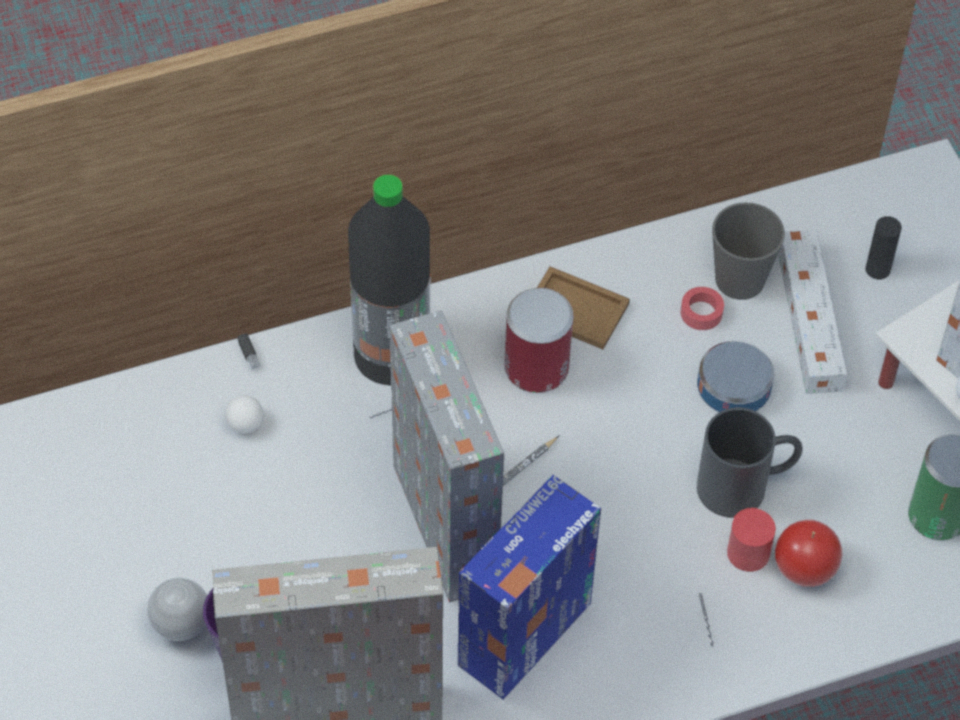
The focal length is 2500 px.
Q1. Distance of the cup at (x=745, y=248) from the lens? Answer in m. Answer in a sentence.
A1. From the lens, the cup at (x=745, y=248) is about 2.92m away.

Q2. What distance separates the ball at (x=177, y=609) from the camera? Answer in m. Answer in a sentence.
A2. The image puts the ball at (x=177, y=609) at a depth of 2.60m.

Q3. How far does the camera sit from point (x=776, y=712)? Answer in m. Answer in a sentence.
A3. In this image, the depth of point (x=776, y=712) is roughly 3.54m.

